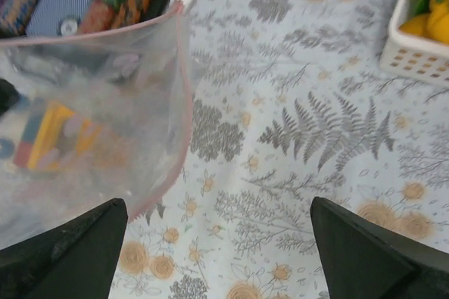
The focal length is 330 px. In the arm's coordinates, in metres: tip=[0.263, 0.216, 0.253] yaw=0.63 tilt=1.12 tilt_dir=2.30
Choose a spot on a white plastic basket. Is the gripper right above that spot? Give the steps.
White plastic basket: pixel (418, 59)
Where the gripper would land: (265, 229)
Gap right in the picture ≈ 0.170 m
Gap up in the picture ≈ 0.171 m
Picture right, in the arm's axes = (cos(yaw), sin(yaw)) = (cos(0.63), sin(0.63)) = (0.808, 0.589)
Picture up, in the arm's axes = (-sin(yaw), cos(yaw)) = (-0.589, 0.808)
Move = gap right × picture right + gap up × picture up = 0.170 × (0.808, 0.589) + 0.171 × (-0.589, 0.808) = (0.037, 0.238) m
Target = tip + move = (0.263, 0.216) + (0.037, 0.238) = (0.300, 0.454) m
Distance to move = √(0.037² + 0.238²) = 0.241 m
Lined up (within 0.02 m)? 0.241 ≥ 0.02, so no
